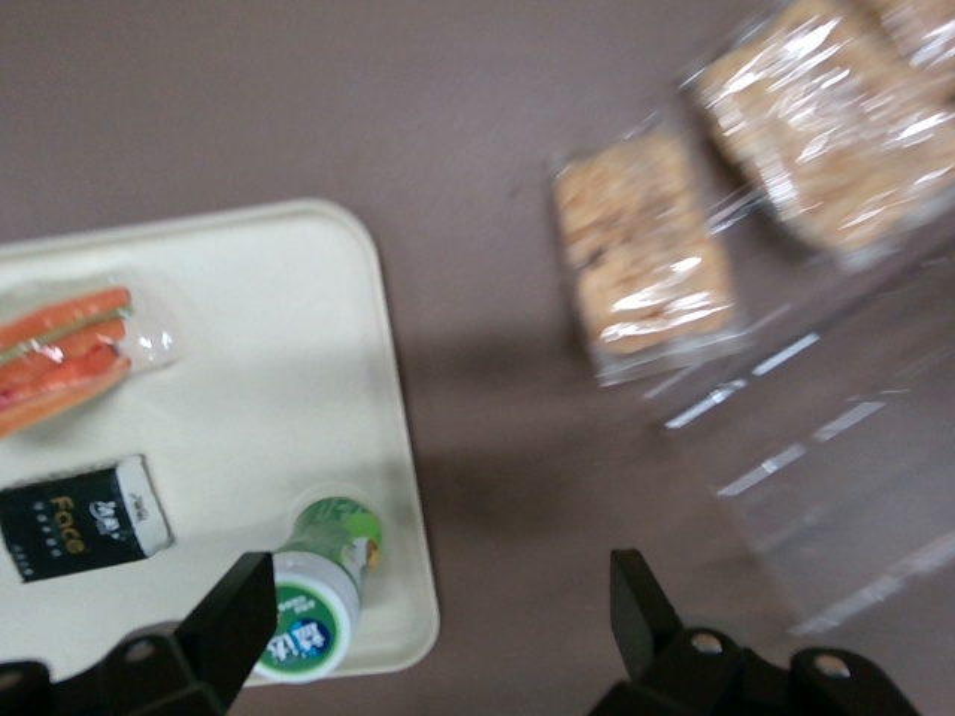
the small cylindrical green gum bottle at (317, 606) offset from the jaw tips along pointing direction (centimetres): 7.7
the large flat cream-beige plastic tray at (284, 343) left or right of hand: left
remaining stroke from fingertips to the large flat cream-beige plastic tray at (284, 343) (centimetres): 16.3
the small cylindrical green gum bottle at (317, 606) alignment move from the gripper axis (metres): left by 0.061, down by 0.061
